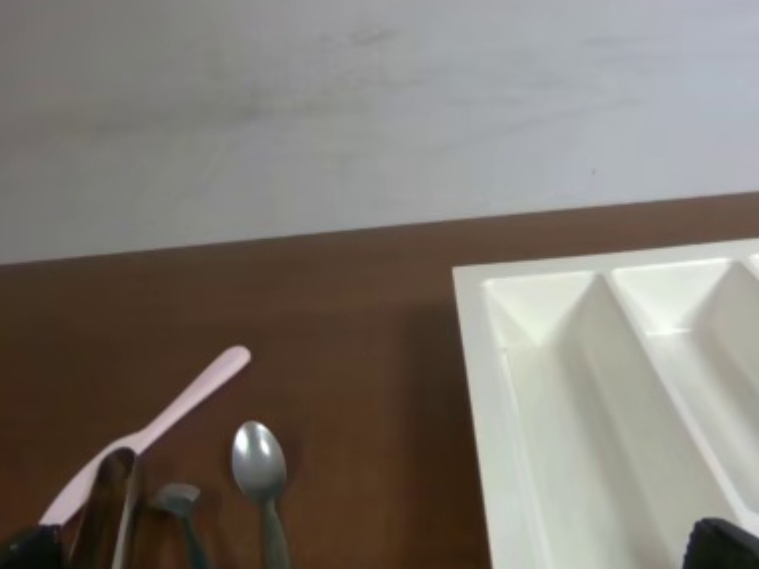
Seen from the wrist camera, should the robot steer its gripper right or left to approach the spoon @ (255,447)?
left
If a crop mistakenly cut the spoon @ (255,447) out of the photo, which half was kept, right or left?
right
